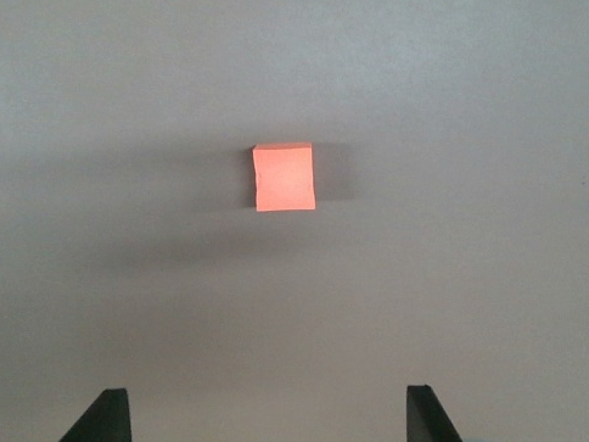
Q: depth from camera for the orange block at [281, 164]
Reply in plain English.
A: 468 mm, roughly.
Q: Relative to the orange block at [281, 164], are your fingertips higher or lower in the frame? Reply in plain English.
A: In the frame, the fingertips appear lower than the orange block at [281, 164].
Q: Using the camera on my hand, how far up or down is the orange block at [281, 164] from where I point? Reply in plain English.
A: A correction of 81 mm up.
